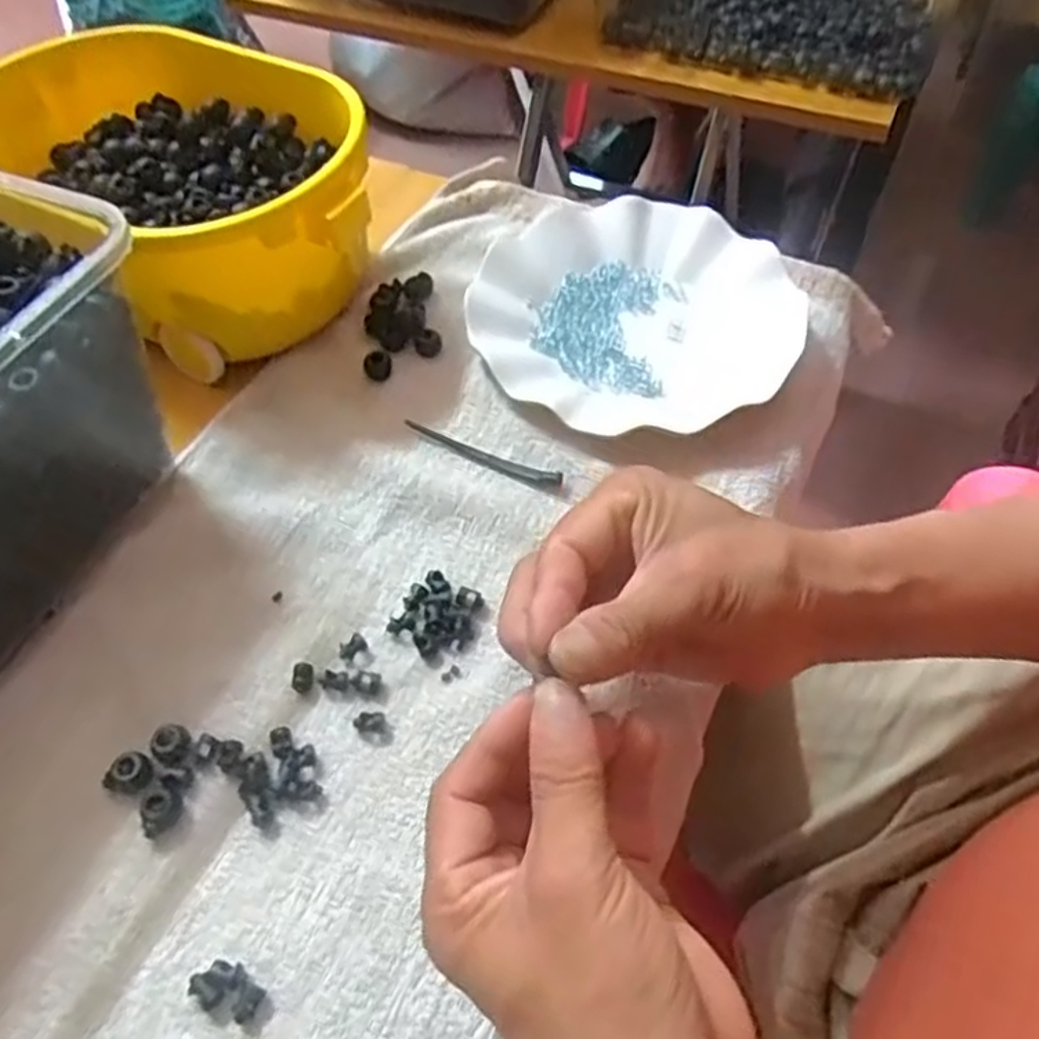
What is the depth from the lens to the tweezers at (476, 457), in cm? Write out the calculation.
Edges: (405, 425), (563, 480)
Real span across the line of sight ≈ 8.6 cm
Apparent span = √((563 - 405)² + (480 - 425)²) = 167 px
Focal length ≈ 870 px
Distance = focal length × real span / apparent span = 870 × 8.6 / 167 = 44.8 cm
